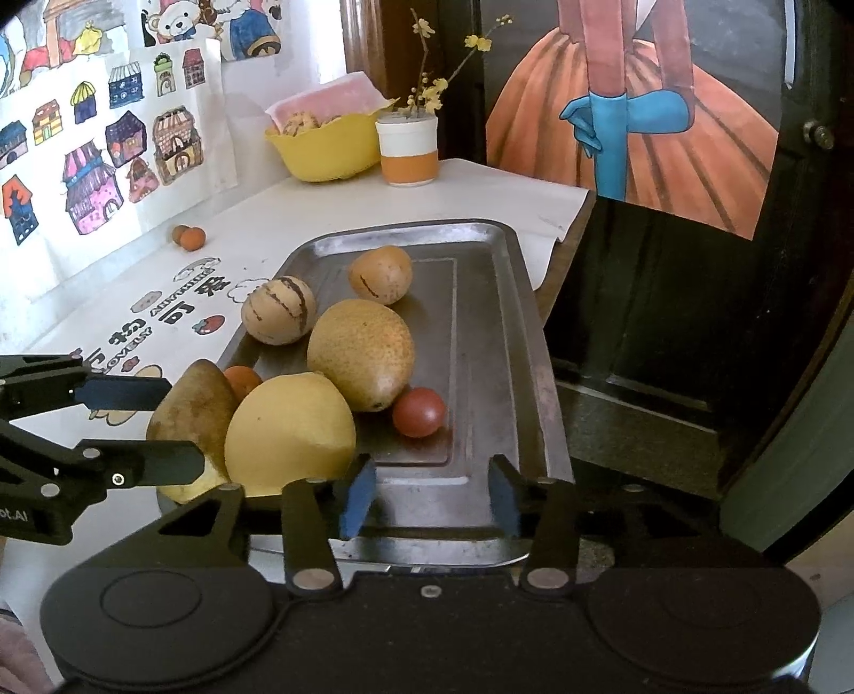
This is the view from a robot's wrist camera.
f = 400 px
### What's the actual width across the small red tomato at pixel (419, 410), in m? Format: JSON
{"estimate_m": 0.026}

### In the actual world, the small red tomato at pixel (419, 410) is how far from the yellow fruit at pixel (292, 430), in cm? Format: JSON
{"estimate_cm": 6.3}

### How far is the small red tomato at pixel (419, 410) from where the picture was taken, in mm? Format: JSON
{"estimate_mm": 186}

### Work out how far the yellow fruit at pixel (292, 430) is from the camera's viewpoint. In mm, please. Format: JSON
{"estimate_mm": 143}

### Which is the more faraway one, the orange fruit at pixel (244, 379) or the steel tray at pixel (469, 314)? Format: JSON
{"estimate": "steel tray"}

